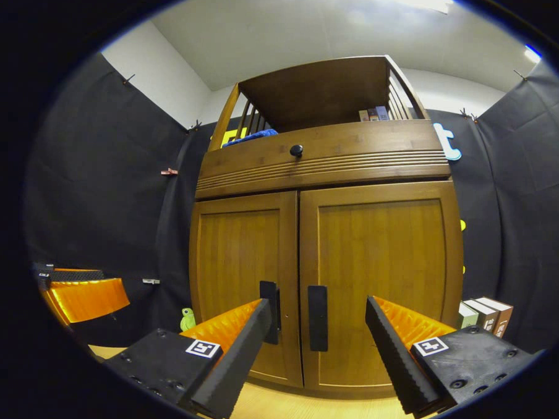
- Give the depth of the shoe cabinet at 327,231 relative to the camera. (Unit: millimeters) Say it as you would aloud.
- Three hundred twenty-two millimetres.
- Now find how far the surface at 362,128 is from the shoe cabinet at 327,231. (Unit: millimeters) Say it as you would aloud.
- Two hundred forty-five millimetres.
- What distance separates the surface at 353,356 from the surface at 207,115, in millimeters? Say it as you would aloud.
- Two thousand sixty-five millimetres.
